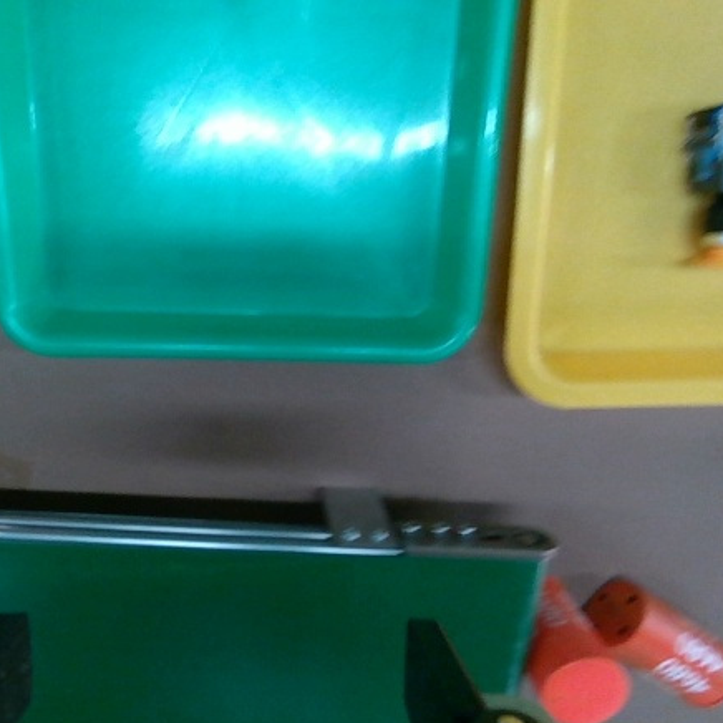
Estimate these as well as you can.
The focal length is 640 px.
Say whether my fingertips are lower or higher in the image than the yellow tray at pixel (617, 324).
lower
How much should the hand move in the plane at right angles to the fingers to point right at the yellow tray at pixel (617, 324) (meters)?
right by 0.207 meters / up by 0.080 meters
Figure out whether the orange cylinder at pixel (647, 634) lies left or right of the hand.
right
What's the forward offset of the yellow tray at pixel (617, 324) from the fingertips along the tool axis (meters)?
about 0.197 meters
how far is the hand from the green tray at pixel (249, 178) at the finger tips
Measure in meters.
about 0.242 meters
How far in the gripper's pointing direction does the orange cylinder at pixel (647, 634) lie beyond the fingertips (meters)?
about 0.195 meters
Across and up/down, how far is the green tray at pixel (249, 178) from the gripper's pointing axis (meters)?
right by 0.004 meters / up by 0.154 meters
